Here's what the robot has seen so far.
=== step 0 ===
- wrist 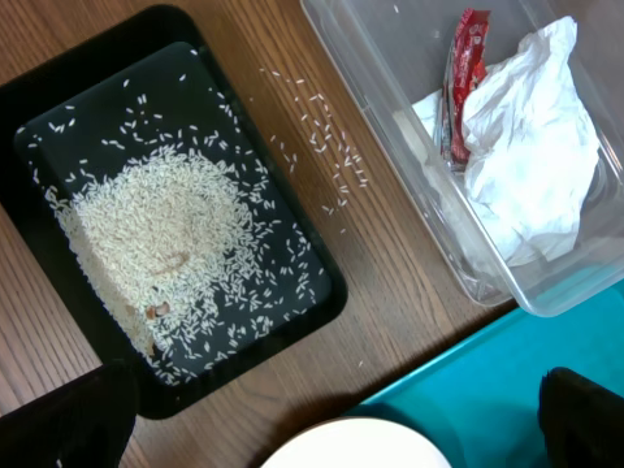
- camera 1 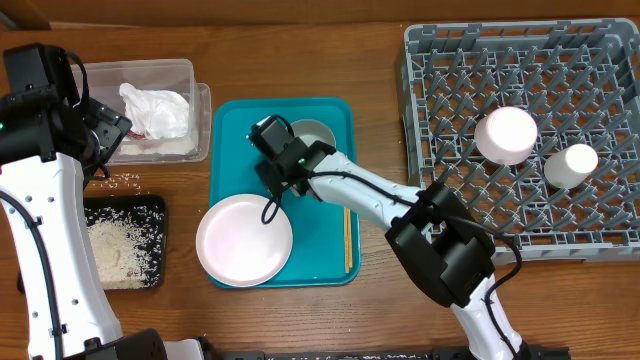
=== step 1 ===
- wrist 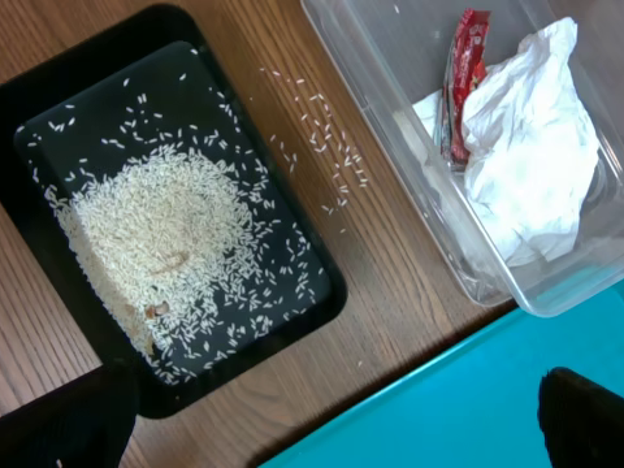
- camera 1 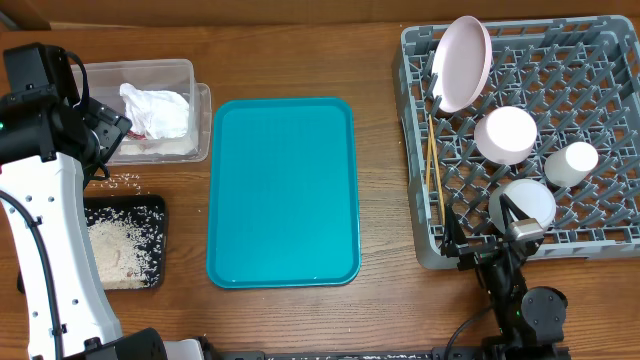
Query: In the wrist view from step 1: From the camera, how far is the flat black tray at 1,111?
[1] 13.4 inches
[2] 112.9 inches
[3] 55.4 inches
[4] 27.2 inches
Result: 1
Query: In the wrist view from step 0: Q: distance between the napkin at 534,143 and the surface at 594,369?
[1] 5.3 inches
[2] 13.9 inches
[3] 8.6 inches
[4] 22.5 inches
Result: 3
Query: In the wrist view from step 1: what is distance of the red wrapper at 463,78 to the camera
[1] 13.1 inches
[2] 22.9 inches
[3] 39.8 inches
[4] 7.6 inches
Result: 1
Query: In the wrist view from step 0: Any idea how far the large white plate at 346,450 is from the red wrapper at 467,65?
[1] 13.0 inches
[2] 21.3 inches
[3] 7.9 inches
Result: 1
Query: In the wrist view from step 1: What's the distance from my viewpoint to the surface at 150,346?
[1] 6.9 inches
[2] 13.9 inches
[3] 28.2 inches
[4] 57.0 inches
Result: 2
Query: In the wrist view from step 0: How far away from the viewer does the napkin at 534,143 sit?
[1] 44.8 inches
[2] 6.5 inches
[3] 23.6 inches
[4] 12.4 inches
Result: 4
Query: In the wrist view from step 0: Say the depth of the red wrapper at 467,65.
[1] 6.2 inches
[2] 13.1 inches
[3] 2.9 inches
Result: 2
